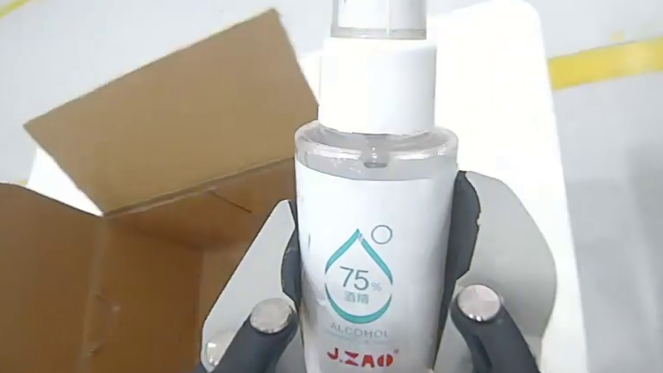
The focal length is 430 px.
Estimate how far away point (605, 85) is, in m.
1.07
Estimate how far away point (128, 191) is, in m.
0.44
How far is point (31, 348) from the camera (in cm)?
37.7
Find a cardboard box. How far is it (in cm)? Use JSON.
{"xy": [86, 311], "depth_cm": 43.2}
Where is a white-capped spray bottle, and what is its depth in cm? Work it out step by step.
Location: (377, 169)
Opposite edges: (297, 172), (455, 172)
Apparent size = 455 - 297 = 158 px
True size ~ 3.8 cm
Distance = focal length * true size / apparent size = 430 * 3.8 / 158 = 10.3 cm
